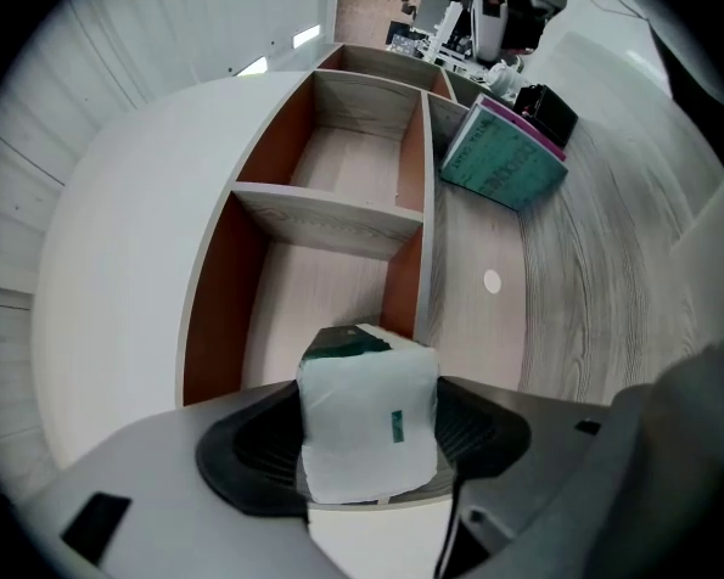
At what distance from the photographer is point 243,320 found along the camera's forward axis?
0.792 feet

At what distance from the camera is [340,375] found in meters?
0.07

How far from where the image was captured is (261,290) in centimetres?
27.1

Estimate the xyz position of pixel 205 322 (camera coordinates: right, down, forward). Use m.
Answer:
(-0.161, 0.034, 0.155)

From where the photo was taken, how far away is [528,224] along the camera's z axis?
345 mm

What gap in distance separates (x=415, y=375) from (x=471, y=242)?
361 mm

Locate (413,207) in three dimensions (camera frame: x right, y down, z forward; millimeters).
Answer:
(65, -106, 219)

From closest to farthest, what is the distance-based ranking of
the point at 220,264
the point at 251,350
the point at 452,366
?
the point at 220,264
the point at 251,350
the point at 452,366

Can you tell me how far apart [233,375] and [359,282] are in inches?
9.26

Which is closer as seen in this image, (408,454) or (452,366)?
(408,454)

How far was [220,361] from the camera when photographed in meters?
0.19

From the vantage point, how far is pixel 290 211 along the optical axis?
0.19 meters

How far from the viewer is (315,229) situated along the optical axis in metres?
0.23

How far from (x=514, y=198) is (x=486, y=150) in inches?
6.56

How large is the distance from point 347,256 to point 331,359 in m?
0.24

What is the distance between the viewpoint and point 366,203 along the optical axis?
0.562 feet

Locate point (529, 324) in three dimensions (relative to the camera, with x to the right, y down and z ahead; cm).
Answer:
(37.1, 7.6, 31.6)

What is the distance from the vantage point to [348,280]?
0.957 feet

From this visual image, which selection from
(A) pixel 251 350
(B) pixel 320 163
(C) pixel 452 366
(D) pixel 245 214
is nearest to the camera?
(D) pixel 245 214

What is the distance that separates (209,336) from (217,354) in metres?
0.03

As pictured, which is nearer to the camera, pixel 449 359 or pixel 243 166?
pixel 243 166

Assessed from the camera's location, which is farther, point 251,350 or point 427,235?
point 251,350

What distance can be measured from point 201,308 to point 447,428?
21.6 centimetres
